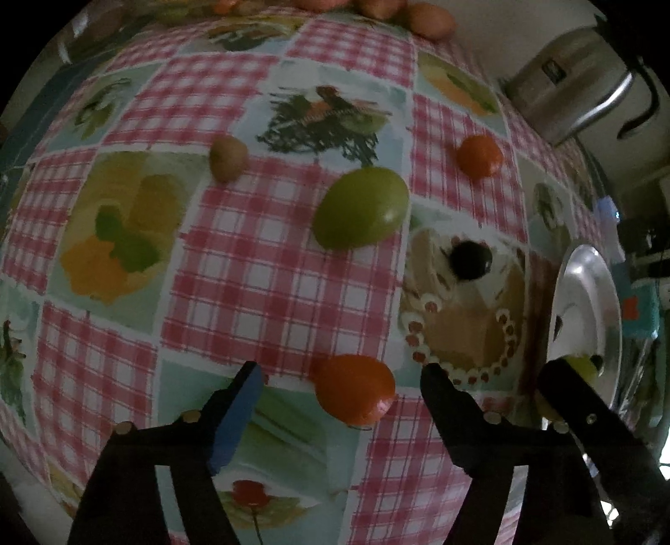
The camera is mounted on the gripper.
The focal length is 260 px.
Operator: Is the orange fruit at (x=354, y=387) too wide for the jaws at an opening of 2 centimeters? Write 1 for yes and 0 for no.
Robot: 1
Operator: Which way in the image, up or down, should the robot move the orange fruit at (x=354, y=387) to put it at the green mango at (x=364, y=207)?
Robot: Up
